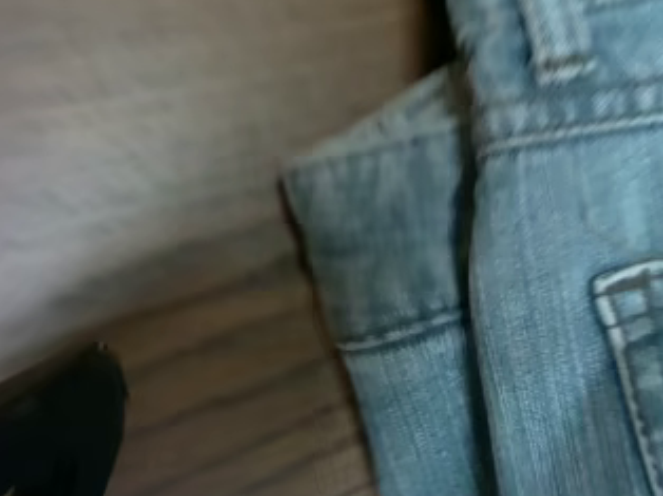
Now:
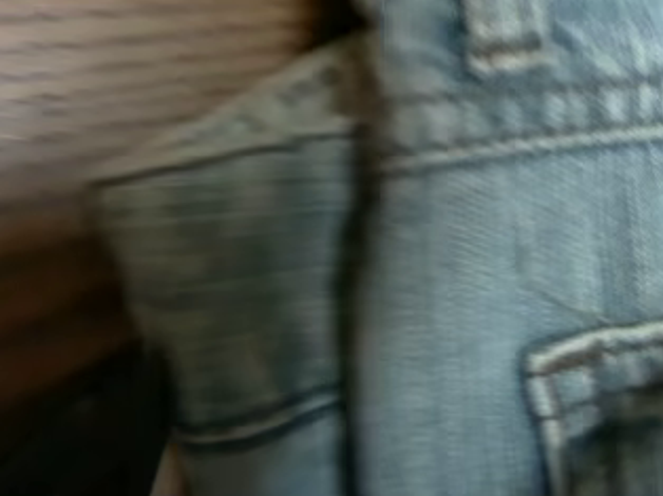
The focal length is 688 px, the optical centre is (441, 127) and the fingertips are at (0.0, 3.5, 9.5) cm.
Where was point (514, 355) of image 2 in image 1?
[584, 282]
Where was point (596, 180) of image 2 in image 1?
[636, 153]
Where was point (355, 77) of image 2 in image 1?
[456, 92]
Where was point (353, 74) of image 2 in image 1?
[454, 90]
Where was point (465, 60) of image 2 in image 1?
[532, 74]
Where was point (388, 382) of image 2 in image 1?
[495, 297]
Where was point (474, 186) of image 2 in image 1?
[546, 161]
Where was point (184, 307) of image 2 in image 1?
[349, 253]
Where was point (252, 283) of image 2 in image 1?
[395, 236]
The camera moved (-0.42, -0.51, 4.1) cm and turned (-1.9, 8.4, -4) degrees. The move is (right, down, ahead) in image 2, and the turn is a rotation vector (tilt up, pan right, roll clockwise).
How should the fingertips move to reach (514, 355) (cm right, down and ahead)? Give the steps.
Match in image 1: (584, 282)
Lens distortion: small
Without the rotation = (584, 282) rotated by (1.9, -8.4, 4) degrees = (471, 261)
Parallax in y = 261 - 355 = -94 px
Pixels from centre = 261 - 127 = 134 px
Depth = (focal length * move down - pixels from centre * move ahead) / parallax = (688 * (-0.51) - 134 * 4.1) / (-94) = (-350.88 - 549.4) / (-94) = -900.28 / (-94) = 9.6 cm
Right of the camera = (x - centre x) * depth / focal length = (514 - 441) * 9.6 / 688 = 1.0 cm
Down from the camera = (y - centre y) * depth / focal length = (355 - 127) * 9.6 / 688 = 3.2 cm
Offset = (right, down, depth) - fingertips = (1.0, 3.2, 9.6) - (0.0, 3.5, 9.5) = (1.0, -0.3, 0.1) cm
If I closed now, would that point be between the fingertips? yes
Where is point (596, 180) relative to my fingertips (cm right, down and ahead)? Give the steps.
Match in image 1: (636, 153)
Lens distortion: small
Without the rotation = (636, 153) rotated by (1.9, -8.4, 4) degrees = (529, 139)
Parallax in x = 529 - 596 = -67 px
Pixels from centre = 529 - 441 = 88 px
Depth = (focal length * move right - pixels from centre * move ahead) / parallax = (688 * (-0.42) - 88 * 4.1) / (-67) = (-288.96 - 360.8) / (-67) = -649.76 / (-67) = 9.7 cm
Right of the camera = (x - centre x) * depth / focal length = (596 - 441) * 9.7 / 688 = 2.2 cm
Down from the camera = (y - centre y) * depth / focal length = (180 - 127) * 9.7 / 688 = 0.7 cm
Offset = (right, down, depth) - fingertips = (2.2, 0.7, 9.7) - (0.0, 3.5, 9.5) = (2.2, -2.8, 0.2) cm
If I closed now, would that point be between the fingertips? no
